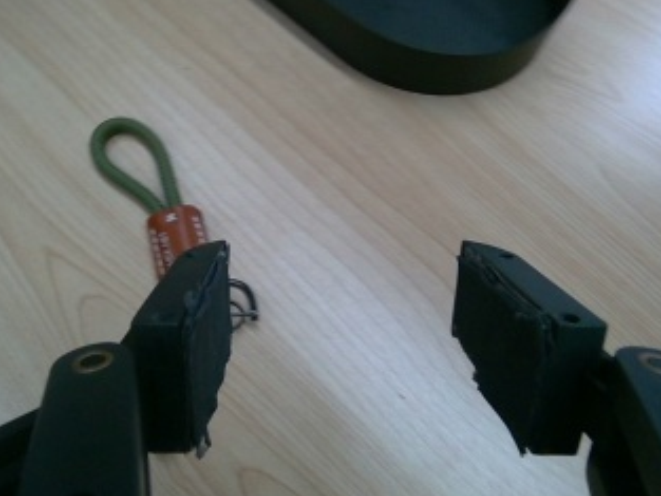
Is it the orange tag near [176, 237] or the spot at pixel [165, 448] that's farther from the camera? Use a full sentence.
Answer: Of the orange tag near [176, 237] and the spot at pixel [165, 448], the more distant from the viewpoint is the orange tag near [176, 237].
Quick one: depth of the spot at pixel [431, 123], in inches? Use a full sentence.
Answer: The camera sees the spot at pixel [431, 123] at a depth of 9.8 in.
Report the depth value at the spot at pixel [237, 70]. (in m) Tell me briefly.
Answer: The spot at pixel [237, 70] sits 0.251 m from the camera.
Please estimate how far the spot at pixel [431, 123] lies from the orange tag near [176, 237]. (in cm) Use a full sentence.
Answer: As the crow flies, the spot at pixel [431, 123] to the orange tag near [176, 237] is 14.6 cm.
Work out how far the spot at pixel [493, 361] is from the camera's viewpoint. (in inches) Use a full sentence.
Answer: From where the picture was taken, the spot at pixel [493, 361] is about 3.4 in away.
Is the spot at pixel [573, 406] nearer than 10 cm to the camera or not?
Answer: Yes
